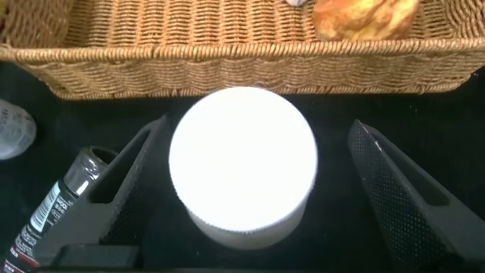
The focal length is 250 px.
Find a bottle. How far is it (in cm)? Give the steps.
Pixel: (17, 124)
Endpoints: (18, 107), (18, 155)
Size in the image = 155 - 107 = 48 px
Actual size ≈ 4.2 cm
Depth = focal length · actual size / size in the image = 250 · 4.2 / 48 = 21.9 cm
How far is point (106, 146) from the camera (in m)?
0.214
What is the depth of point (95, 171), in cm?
16.3
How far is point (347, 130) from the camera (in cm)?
21.1
